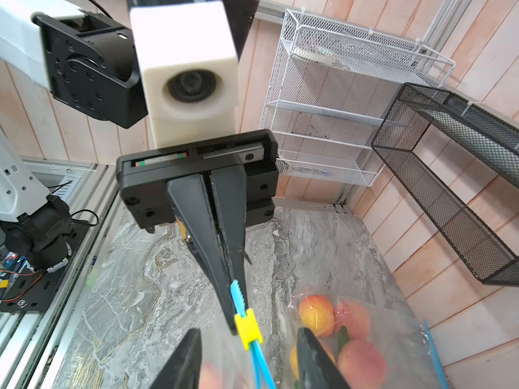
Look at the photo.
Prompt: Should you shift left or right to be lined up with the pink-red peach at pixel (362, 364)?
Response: Looks like right.

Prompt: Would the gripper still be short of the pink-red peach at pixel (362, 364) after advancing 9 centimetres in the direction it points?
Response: Yes

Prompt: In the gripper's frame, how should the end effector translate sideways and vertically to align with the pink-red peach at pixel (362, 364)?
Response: You'd move 18.6 centimetres right and 31.5 centimetres down.

